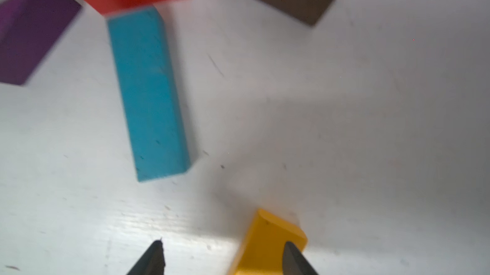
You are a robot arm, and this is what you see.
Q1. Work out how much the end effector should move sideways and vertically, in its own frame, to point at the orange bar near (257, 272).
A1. 22 millimeters right, then 30 millimeters down.

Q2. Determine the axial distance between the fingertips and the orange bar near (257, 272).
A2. About 11 millimeters.

